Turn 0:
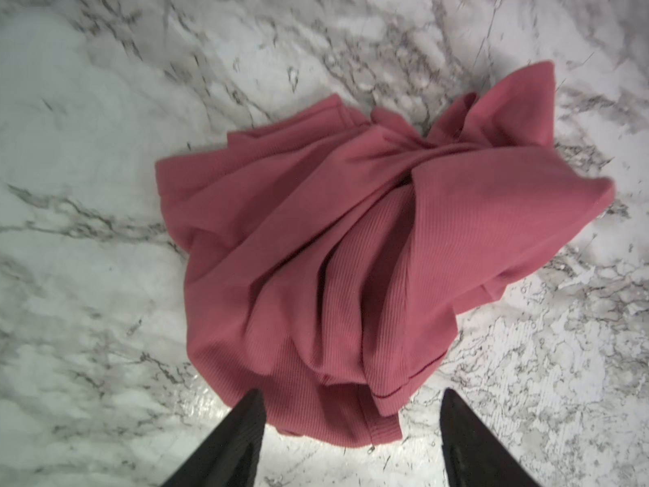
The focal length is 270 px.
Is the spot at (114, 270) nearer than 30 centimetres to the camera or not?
Yep.
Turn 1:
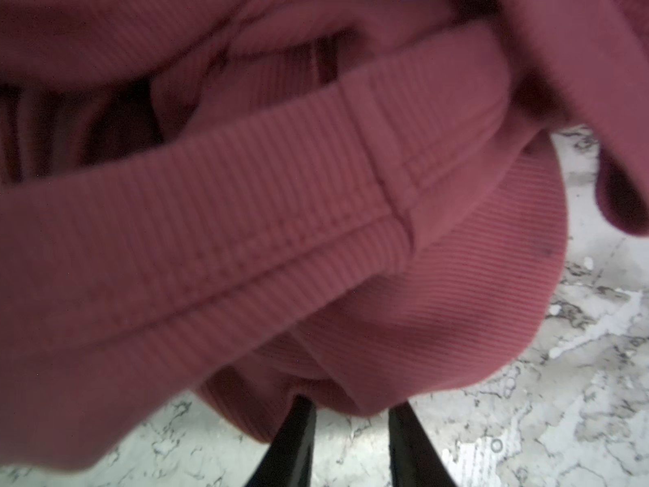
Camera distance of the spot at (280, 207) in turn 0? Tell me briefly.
Somewhere near 15.6 centimetres.
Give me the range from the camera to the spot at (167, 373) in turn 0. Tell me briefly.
Roughly 17.7 centimetres from the viewpoint.
